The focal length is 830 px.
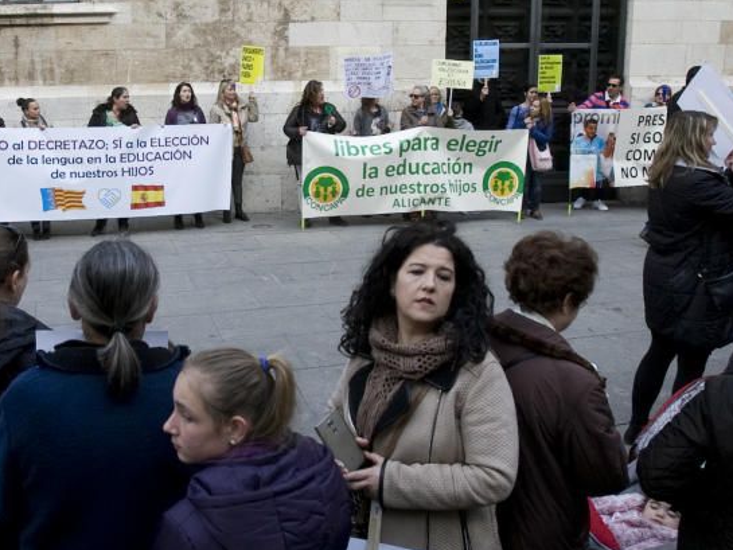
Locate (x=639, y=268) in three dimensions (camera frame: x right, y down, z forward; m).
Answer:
(2.49, -0.08, 8.07)

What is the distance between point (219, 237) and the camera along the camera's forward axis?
924cm

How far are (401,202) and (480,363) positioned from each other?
757 cm

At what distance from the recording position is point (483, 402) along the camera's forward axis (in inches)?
87.8

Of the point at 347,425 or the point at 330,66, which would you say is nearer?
the point at 347,425

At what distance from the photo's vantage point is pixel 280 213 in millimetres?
10797

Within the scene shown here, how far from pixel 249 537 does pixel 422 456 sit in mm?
731

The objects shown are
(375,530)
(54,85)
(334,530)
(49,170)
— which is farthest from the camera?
(54,85)

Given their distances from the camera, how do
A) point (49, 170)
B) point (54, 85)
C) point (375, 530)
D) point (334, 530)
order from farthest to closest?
point (54, 85)
point (49, 170)
point (375, 530)
point (334, 530)

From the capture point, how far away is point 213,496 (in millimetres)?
1642

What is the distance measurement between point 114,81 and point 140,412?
9.28 meters

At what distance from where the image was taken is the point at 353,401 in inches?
94.9

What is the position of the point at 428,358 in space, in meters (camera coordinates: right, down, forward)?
(0.16, 0.22, 2.29)

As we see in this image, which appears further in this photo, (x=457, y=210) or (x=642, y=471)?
(x=457, y=210)

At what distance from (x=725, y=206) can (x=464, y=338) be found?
2.36 metres

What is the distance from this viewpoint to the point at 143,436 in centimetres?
192

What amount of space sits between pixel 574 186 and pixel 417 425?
9.14 m

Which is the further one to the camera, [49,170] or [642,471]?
[49,170]

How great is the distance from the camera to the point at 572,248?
2680mm

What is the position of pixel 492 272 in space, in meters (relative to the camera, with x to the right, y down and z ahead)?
(1.13, -0.04, 7.80)

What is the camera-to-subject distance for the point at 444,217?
10546 mm

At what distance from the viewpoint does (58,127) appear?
9.59 m

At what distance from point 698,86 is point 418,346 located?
10.3 ft
